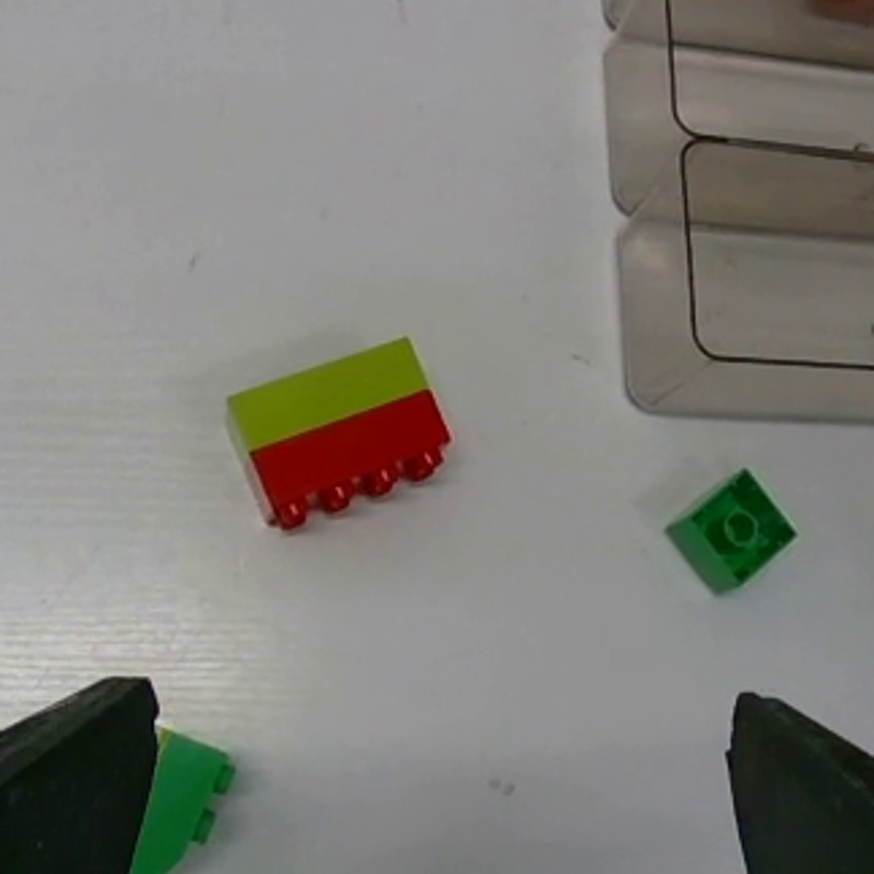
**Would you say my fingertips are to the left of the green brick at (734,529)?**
yep

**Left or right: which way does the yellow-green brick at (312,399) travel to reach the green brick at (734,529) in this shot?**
right

